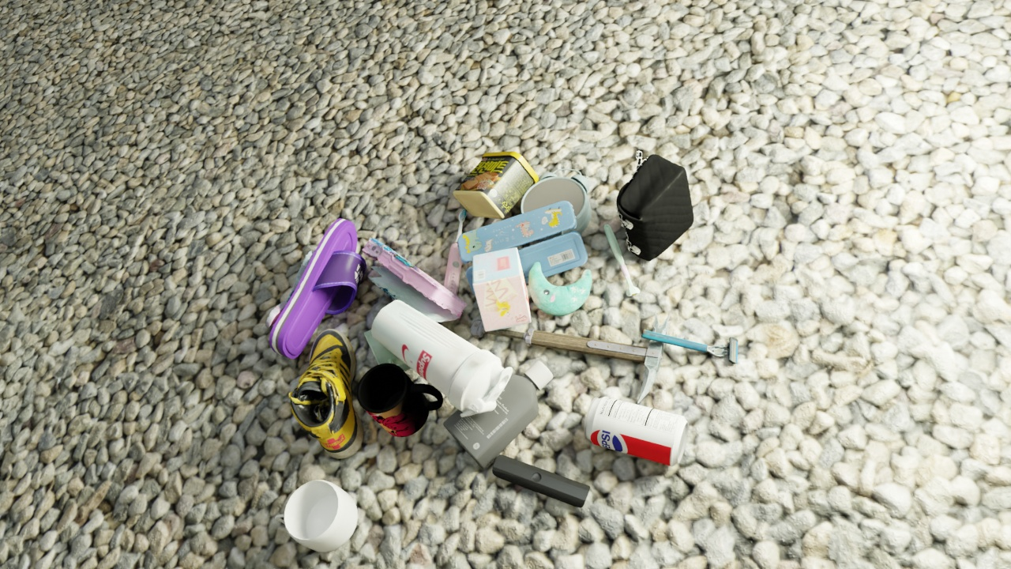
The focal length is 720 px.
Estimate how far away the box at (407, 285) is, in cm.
123.3
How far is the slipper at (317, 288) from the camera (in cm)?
127.8
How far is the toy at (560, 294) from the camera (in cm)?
118.7
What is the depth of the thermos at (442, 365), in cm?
108.5
